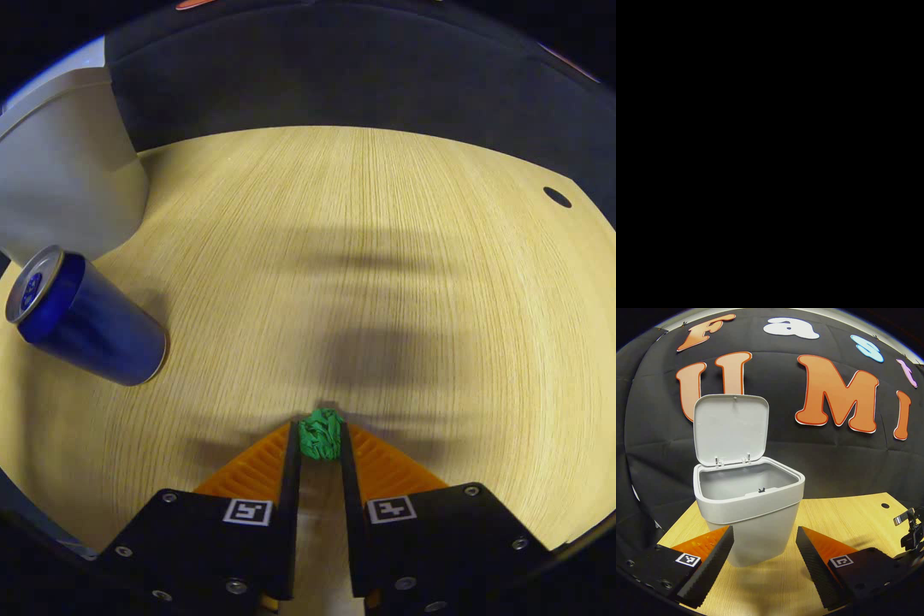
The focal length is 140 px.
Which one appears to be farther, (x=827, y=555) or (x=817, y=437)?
(x=817, y=437)

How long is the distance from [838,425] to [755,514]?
0.448m

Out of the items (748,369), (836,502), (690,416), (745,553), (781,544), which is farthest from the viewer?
(836,502)

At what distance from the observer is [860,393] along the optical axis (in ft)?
1.247

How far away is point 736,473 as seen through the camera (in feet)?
1.251

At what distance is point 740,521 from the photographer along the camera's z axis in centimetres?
20.7

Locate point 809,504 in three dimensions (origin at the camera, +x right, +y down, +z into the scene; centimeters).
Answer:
(17.5, 21.2, 56.1)

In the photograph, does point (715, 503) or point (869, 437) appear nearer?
point (715, 503)

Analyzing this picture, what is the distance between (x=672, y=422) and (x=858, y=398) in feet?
2.429

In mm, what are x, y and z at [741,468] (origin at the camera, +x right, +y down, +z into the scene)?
(-80, 21, 383)

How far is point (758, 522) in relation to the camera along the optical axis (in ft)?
0.748

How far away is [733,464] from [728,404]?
0.187 m

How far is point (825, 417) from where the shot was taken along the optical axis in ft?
1.444

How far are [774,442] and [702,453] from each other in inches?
10.22

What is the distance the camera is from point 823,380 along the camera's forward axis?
1.230ft

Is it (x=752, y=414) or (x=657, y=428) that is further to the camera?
(x=657, y=428)

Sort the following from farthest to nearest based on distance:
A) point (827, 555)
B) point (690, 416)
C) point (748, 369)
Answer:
point (690, 416)
point (748, 369)
point (827, 555)

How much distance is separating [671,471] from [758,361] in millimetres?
624

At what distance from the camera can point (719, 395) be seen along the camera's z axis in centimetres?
28.0

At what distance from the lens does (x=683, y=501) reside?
1.824 feet

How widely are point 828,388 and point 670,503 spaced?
0.912 m

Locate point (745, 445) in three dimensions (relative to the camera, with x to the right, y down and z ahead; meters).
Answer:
(-0.069, -0.054, 0.378)

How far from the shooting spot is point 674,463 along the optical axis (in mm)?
492
